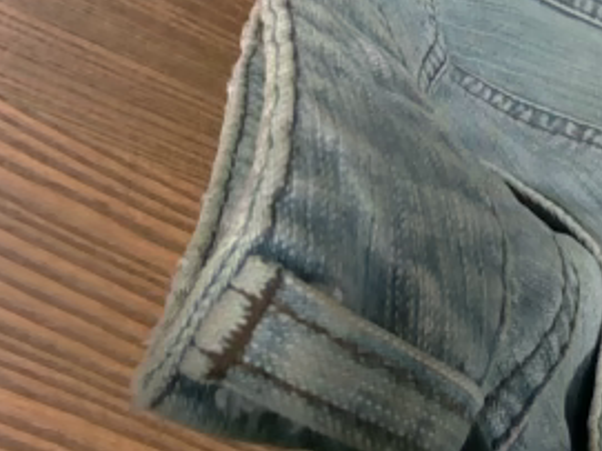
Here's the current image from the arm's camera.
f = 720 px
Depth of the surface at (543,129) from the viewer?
268 mm
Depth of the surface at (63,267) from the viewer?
248 mm
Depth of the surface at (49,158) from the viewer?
240 mm
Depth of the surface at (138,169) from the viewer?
246 mm
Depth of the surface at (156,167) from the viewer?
247 mm
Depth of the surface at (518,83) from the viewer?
261 mm
